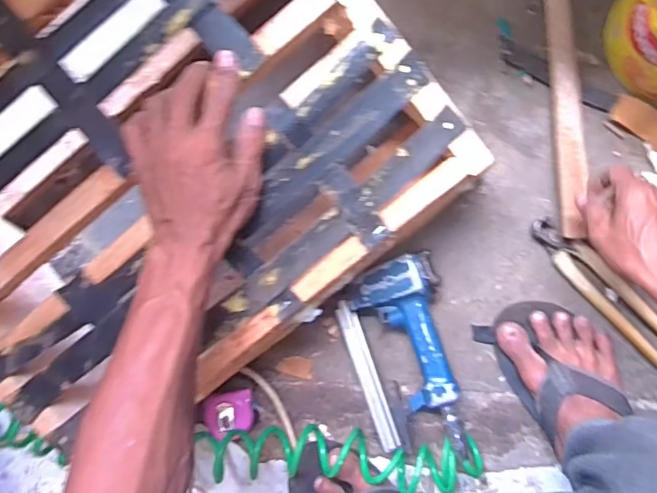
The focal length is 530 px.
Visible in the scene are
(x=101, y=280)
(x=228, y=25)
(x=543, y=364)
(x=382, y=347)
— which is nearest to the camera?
(x=228, y=25)

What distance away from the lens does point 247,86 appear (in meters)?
0.46

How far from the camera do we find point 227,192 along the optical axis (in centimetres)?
44.4

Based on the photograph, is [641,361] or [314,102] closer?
[314,102]

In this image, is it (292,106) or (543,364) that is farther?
(543,364)

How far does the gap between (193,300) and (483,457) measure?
15.52 inches

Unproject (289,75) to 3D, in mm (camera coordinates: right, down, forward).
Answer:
(-32, -148, 467)

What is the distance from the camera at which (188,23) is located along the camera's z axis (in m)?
0.46

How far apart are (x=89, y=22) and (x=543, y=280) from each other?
0.51m

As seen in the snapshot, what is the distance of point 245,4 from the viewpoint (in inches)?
23.88

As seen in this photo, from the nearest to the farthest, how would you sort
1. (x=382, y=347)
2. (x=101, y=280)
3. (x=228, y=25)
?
(x=228, y=25) < (x=101, y=280) < (x=382, y=347)

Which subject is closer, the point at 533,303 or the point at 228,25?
the point at 228,25

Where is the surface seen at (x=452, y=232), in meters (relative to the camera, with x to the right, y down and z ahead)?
(0.148, -0.016, 0.613)

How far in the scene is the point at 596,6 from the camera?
21.96 inches

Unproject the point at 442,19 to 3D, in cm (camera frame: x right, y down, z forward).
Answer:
(13.5, -26.7, 60.6)

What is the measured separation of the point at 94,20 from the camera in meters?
0.46

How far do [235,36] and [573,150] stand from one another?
0.36 meters

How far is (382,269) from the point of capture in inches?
23.48

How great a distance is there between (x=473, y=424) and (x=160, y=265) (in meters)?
0.40

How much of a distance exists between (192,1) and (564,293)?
47.5cm

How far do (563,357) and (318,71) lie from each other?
0.40m

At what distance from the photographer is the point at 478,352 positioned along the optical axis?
2.011 feet

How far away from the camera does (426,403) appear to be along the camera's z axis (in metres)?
0.58
